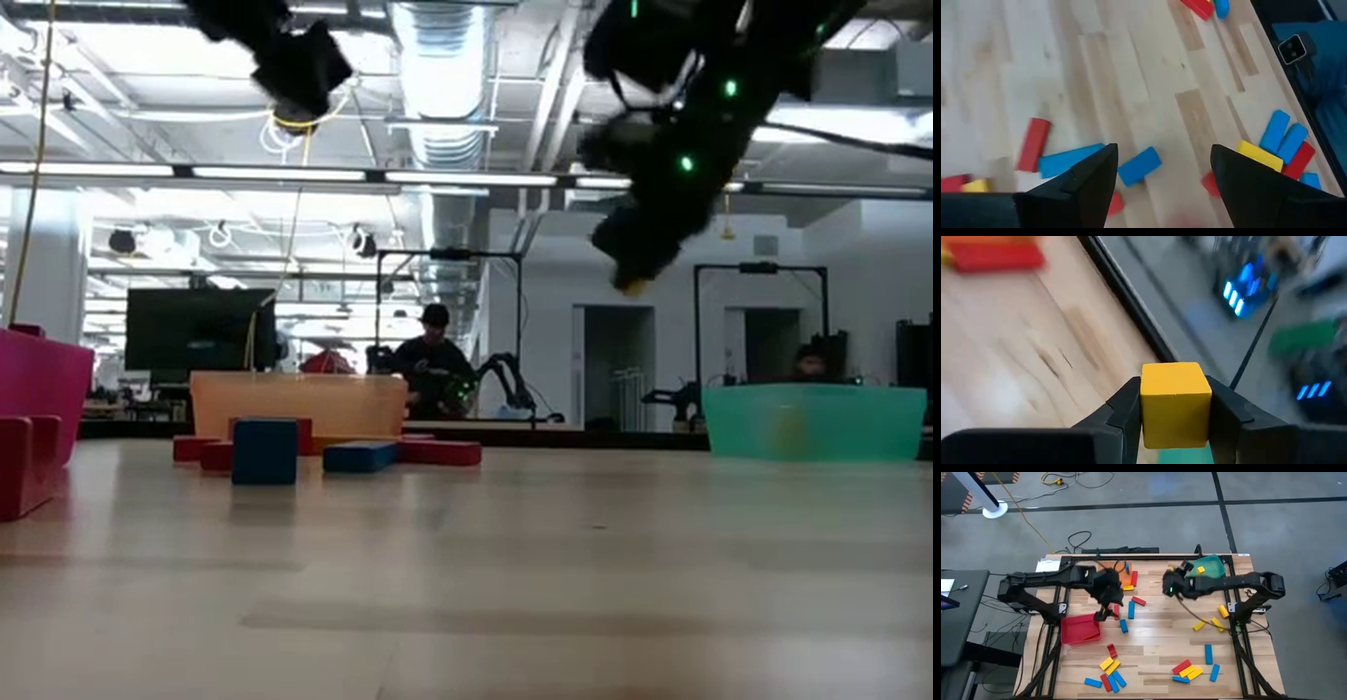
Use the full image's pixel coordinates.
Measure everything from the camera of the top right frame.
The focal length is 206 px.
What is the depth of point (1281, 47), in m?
0.387
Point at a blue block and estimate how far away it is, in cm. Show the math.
Position in the image: (1139, 166)
Edge pixels: (1121, 180), (1158, 155)
Apparent size = √((1158 − 1121)² + (180 − 155)²) = 45 px
Actual size ≈ 6.2 cm
Depth = focal length × actual size / apparent size = 206 × 6.2 / 45 = 28.4 cm
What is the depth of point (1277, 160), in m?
0.331
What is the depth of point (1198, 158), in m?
0.330
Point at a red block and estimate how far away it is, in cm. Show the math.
Position in the image: (1034, 144)
Edge pixels: (1025, 170), (1041, 119)
Apparent size = √((1041 − 1025)² + (170 − 119)²) = 53 px
Actual size ≈ 7.4 cm
Depth = focal length × actual size / apparent size = 206 × 7.4 / 53 = 28.8 cm
